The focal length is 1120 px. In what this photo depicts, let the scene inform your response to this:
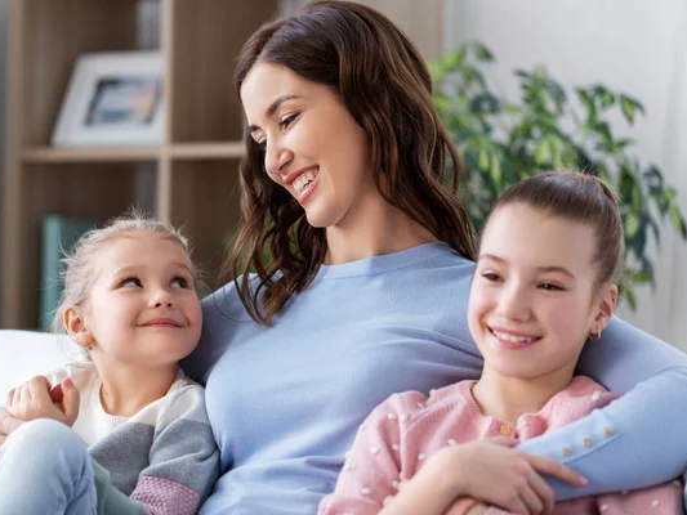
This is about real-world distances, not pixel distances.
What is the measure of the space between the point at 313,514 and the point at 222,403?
0.23 m

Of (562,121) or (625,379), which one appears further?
(562,121)

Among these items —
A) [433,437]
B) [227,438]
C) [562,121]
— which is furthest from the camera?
[562,121]

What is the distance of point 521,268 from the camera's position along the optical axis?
1.23 m

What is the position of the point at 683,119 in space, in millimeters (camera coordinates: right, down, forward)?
(880, -358, 2913)

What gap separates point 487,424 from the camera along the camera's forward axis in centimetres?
127

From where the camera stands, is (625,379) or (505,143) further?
(505,143)

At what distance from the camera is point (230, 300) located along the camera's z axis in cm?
169

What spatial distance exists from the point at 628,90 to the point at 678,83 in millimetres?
127

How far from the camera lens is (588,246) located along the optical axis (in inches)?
49.0

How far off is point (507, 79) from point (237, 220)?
3.03 ft

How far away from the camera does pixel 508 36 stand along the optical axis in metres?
3.09

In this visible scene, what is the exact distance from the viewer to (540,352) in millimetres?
1236

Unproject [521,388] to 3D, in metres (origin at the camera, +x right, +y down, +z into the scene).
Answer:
(0.20, 0.15, 1.28)

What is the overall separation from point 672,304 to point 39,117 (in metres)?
1.95

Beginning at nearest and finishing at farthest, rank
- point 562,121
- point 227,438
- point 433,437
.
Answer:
1. point 433,437
2. point 227,438
3. point 562,121

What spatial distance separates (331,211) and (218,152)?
5.17 feet

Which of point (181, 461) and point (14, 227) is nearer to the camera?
point (181, 461)

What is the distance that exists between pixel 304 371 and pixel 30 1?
2302 mm

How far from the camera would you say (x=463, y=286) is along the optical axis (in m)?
1.50

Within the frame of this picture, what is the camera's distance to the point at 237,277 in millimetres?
1740

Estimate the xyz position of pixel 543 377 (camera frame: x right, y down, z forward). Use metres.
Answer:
(0.23, 0.14, 1.28)

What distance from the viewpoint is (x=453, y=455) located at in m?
1.15
